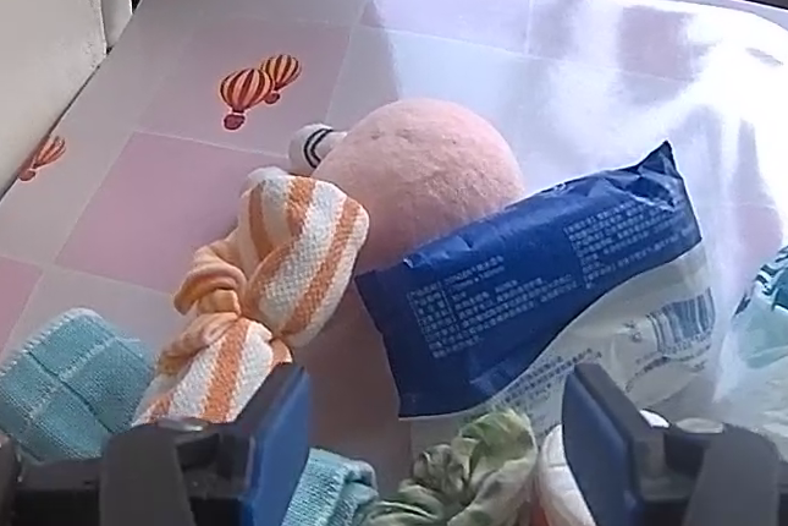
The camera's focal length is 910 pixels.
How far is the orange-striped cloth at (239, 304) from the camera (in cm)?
29.4
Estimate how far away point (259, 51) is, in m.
0.501
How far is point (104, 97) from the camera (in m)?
0.463
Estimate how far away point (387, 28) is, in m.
0.527
